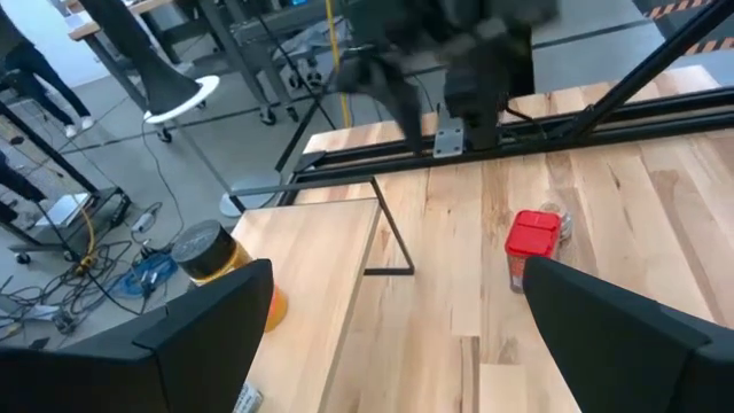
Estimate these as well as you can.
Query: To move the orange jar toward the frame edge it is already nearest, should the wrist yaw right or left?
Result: right
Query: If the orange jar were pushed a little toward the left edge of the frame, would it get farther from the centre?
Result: yes
